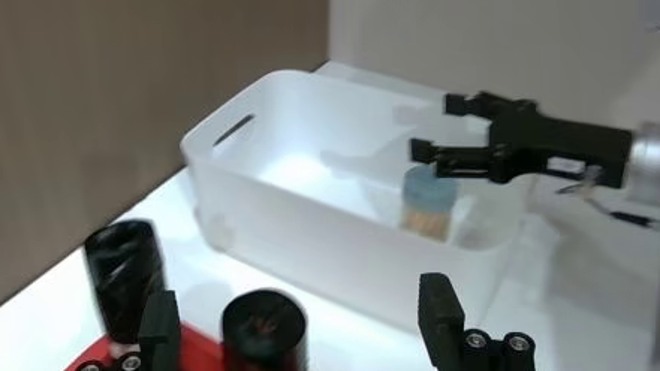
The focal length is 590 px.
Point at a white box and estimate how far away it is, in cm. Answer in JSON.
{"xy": [300, 162], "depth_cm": 70.3}
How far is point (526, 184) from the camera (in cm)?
51.0
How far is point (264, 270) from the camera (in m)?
0.56
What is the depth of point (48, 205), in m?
0.55
